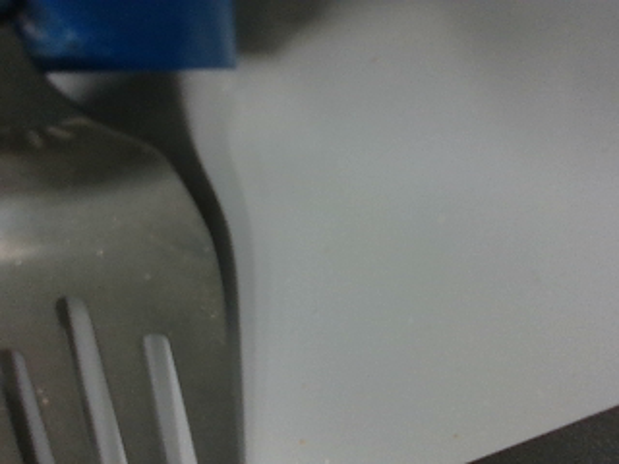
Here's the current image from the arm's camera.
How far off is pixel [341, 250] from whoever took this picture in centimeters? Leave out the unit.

8.9

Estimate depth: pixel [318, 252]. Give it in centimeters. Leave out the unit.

8.8

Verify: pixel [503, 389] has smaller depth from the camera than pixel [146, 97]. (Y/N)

N

